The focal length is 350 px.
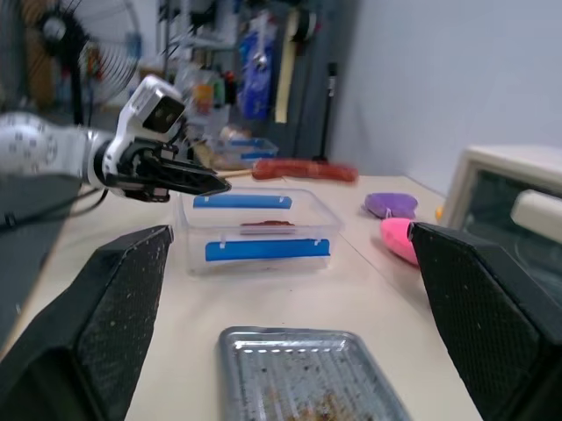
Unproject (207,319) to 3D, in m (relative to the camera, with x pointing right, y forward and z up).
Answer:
(-0.067, 0.340, -0.108)

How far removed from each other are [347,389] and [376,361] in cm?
4.4

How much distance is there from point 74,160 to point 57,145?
0.077ft

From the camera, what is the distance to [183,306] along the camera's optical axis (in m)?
0.350

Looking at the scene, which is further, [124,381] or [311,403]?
[311,403]

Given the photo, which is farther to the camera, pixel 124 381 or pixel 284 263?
pixel 284 263

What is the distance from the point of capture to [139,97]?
1.175ft

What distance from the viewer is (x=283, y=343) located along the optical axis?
12.44 inches

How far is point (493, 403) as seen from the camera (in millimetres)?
65

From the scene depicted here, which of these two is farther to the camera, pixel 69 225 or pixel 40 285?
pixel 69 225

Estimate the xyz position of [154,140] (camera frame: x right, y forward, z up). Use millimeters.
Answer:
(-128, 368, 73)

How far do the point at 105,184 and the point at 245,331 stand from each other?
210 millimetres

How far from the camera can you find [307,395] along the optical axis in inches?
10.65

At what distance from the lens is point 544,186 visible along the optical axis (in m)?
0.324

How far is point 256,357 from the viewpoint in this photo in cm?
29.6

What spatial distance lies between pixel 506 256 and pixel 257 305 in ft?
1.082

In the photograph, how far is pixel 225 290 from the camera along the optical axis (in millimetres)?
391

